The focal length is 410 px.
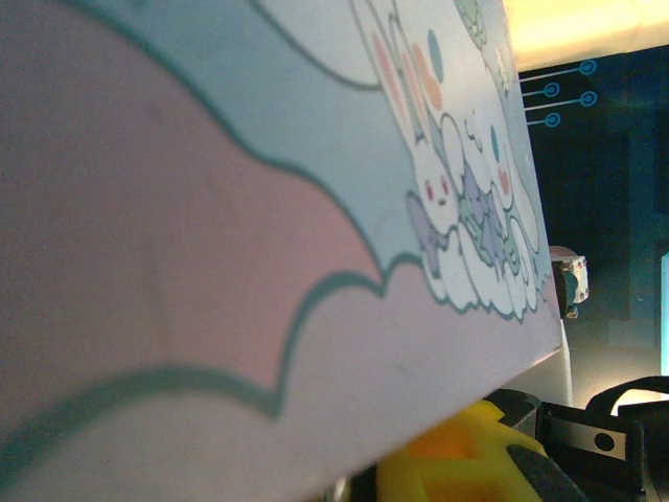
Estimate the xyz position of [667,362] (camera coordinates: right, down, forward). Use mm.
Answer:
(400, 134, 483)

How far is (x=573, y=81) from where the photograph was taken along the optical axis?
1.613ft

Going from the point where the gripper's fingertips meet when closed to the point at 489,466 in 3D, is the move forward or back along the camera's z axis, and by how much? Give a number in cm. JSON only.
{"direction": "back", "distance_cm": 3.7}

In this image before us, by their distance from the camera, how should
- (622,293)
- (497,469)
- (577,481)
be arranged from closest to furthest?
(497,469) < (577,481) < (622,293)

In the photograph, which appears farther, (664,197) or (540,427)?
(664,197)

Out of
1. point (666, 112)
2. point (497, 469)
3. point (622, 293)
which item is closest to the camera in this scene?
point (497, 469)

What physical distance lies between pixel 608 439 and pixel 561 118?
46.4 centimetres

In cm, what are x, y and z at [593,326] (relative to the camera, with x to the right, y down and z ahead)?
(33.2, 9.8, 51.7)

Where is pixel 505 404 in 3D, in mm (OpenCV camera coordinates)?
(61, 55, 144)

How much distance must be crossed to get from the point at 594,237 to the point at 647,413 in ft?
1.205

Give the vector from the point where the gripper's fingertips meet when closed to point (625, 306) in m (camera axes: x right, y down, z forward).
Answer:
(0.359, 0.036, 0.405)

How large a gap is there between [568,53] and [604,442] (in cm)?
31.7

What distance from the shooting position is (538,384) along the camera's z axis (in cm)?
17.2

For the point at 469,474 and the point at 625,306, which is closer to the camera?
the point at 469,474

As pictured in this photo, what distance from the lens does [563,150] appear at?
19.96 inches

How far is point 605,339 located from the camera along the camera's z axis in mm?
512

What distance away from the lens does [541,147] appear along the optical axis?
518 millimetres

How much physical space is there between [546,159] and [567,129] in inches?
1.66

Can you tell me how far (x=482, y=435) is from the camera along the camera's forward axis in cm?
6.4

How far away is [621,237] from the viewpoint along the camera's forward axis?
490 millimetres

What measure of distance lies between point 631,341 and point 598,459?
44.7 centimetres

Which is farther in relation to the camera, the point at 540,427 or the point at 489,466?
the point at 540,427

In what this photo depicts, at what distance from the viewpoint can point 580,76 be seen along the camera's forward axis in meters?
0.488

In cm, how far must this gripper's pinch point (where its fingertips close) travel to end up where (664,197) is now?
54.0

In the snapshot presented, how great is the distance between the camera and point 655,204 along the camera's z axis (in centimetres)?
46.9

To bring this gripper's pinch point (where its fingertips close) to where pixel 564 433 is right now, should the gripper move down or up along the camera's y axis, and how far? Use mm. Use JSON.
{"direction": "down", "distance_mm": 36}
